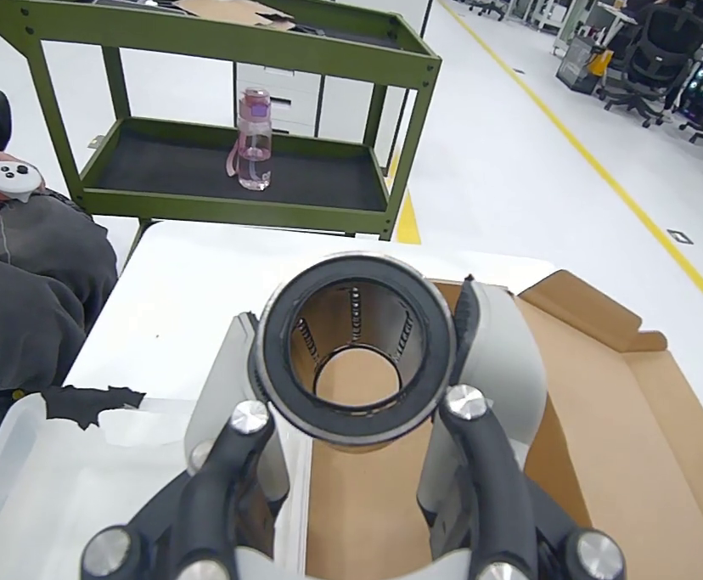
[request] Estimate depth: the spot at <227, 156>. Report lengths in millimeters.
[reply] 1027mm.
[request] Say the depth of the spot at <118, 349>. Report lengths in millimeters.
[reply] 421mm.
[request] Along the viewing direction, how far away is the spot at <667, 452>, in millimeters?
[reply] 409mm.
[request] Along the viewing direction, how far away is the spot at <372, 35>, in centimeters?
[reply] 92.8cm.
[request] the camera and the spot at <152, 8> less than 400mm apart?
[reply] No.
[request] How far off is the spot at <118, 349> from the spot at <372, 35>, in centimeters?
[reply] 85.9cm.
